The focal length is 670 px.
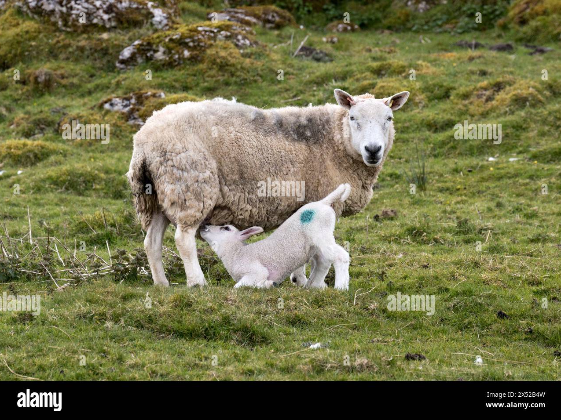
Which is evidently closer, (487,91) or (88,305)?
(88,305)

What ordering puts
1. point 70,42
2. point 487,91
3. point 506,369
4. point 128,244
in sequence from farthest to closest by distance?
point 70,42
point 487,91
point 128,244
point 506,369

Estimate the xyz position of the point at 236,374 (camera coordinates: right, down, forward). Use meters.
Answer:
(-0.36, 1.35, 5.48)

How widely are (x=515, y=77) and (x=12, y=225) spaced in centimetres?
1200

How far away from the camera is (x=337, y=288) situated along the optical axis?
749 centimetres

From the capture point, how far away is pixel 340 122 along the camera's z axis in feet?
27.6

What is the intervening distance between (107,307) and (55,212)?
5426 millimetres

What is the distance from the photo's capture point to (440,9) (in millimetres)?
24244

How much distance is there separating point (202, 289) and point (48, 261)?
2.43 m

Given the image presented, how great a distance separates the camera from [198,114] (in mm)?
7845

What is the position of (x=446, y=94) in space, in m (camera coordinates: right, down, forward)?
(4.04, -2.82, 16.28)

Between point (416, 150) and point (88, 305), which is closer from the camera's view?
point (88, 305)

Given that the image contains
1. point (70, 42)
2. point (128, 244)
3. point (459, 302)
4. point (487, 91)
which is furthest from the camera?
point (70, 42)

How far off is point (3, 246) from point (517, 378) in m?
6.22

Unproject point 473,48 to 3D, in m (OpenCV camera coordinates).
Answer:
(5.91, -4.96, 20.48)

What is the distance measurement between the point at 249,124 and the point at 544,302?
3.91 m

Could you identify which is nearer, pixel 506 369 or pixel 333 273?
pixel 506 369

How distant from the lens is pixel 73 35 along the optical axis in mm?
19865

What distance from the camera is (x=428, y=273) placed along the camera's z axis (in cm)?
828

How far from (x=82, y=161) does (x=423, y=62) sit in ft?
30.7

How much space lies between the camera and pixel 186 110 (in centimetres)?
784

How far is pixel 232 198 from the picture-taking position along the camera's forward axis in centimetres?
781

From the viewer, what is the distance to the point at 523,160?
13.4 m
